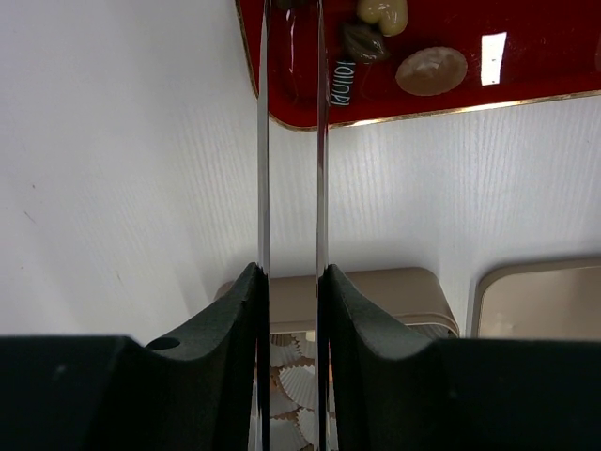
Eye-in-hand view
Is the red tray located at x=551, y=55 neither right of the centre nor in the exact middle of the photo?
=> no
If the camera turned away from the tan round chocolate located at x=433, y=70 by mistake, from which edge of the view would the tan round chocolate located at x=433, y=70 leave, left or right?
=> right
